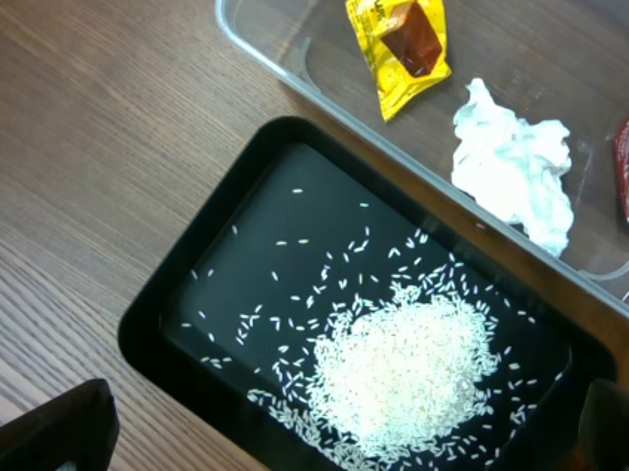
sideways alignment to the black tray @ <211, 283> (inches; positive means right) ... -3.9
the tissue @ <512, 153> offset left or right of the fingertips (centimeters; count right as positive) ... +9.7
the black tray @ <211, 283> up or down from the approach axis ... down
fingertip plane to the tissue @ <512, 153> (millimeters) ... 217
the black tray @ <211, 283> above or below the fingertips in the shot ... above
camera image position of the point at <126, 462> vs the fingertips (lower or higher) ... lower
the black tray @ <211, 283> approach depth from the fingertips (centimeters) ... 21.4
